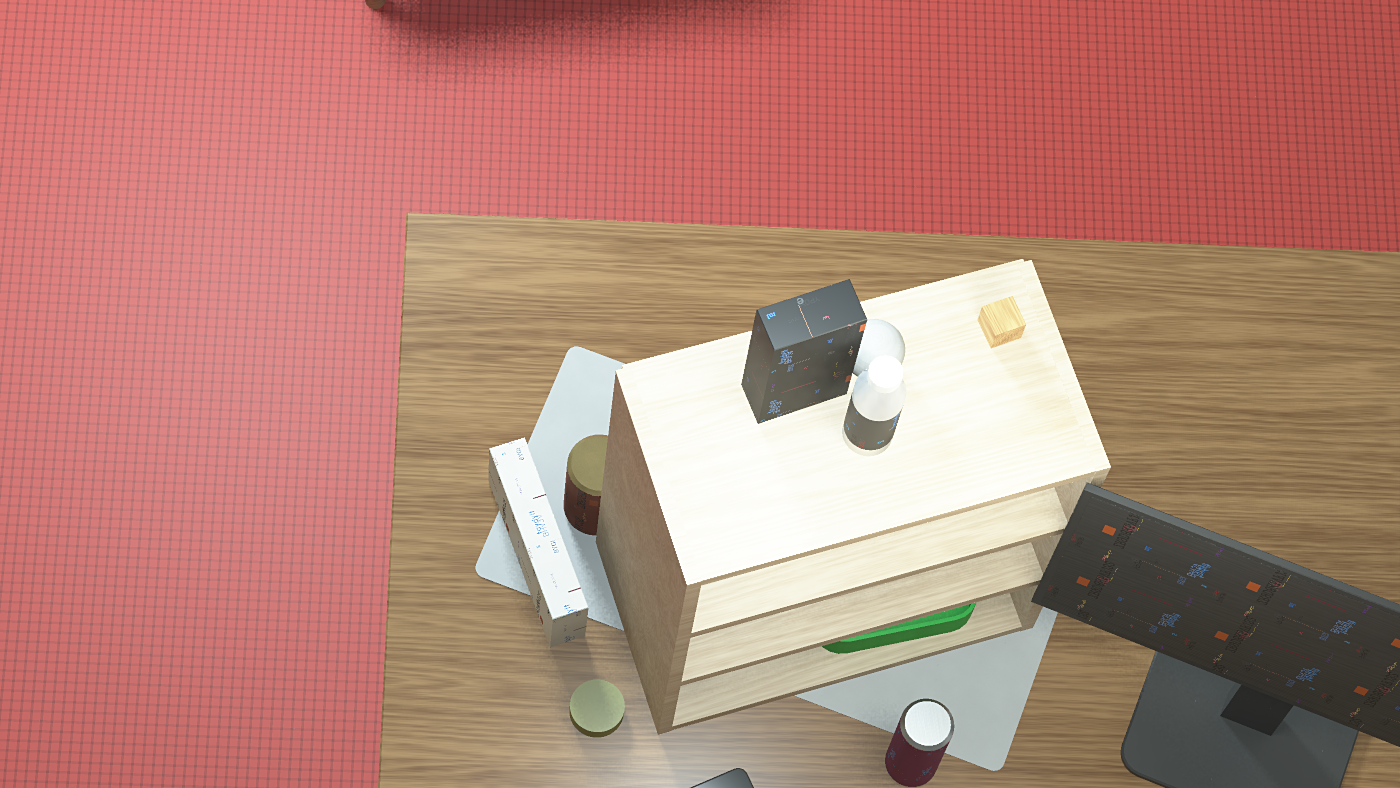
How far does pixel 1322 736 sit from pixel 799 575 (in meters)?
0.637

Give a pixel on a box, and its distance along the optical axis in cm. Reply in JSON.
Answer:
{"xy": [803, 351], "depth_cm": 302.1}

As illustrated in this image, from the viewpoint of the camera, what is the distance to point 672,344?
12.030 feet

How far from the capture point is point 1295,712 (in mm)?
3546

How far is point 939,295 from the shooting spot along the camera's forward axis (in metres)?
3.209

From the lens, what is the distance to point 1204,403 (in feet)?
12.081

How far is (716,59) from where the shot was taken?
4.858 meters

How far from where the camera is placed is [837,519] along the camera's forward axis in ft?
10.229

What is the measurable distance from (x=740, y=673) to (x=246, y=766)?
1113mm

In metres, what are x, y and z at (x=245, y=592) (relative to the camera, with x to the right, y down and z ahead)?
(-0.588, 0.257, 4.512)

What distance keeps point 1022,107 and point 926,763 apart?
164.8 centimetres

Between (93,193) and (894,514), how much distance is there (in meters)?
1.914

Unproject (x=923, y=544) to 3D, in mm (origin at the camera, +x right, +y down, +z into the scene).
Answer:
(210, 141, 3271)

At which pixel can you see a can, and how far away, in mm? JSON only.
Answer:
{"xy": [919, 742], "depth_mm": 3376}

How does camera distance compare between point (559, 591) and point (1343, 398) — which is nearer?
point (559, 591)

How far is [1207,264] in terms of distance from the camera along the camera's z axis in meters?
3.745

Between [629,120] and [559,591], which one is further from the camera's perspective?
[629,120]

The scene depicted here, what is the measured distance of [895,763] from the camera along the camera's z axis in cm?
345.5
